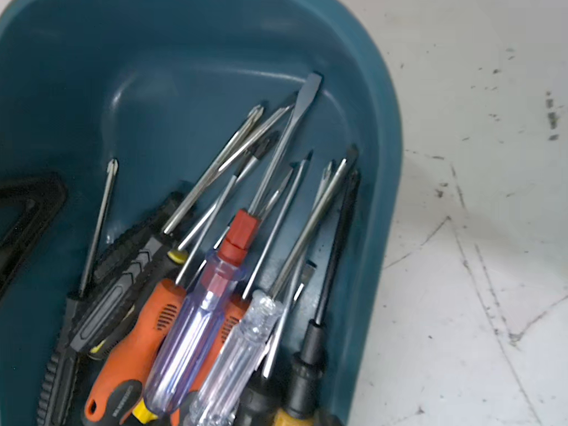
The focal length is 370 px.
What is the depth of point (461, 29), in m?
0.172
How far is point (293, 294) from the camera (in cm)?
17.3
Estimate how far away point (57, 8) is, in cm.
15.4
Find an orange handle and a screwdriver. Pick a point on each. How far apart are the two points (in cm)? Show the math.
Orange handle: pixel (116, 393), depth ≈ 18.7 cm
Screwdriver: pixel (293, 422), depth ≈ 15.0 cm
Gap in the image plane ≈ 8.4 cm
Depth gap = 18.7 - 15.0 = 3.7 cm
Straight-line distance = √(gap in the image plane² + depth gap²) = √(8.4² + 3.7²) = 9.2 cm
